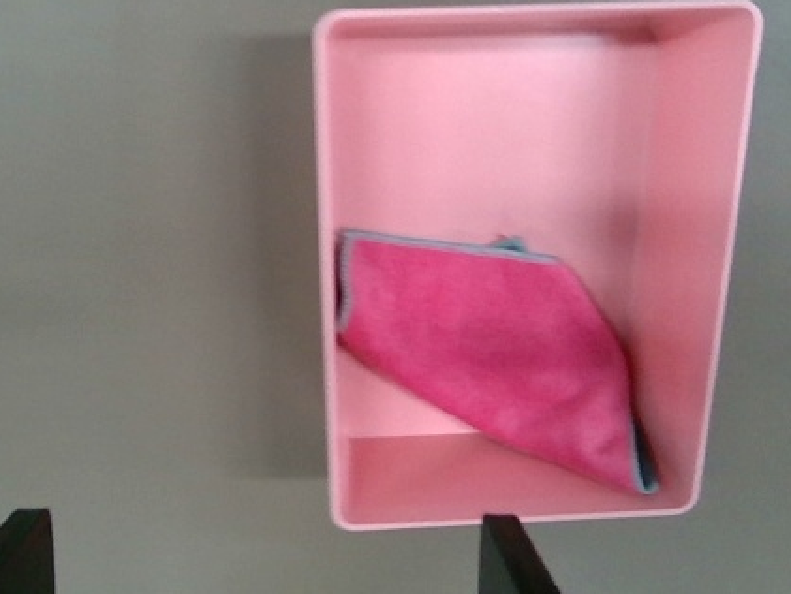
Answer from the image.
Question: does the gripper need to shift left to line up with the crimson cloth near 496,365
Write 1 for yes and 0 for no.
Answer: 0

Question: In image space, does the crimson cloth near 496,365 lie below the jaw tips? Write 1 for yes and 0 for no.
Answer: 0

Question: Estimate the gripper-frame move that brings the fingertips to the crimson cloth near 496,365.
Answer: 0.143 m right / 0.056 m down / 0.366 m forward

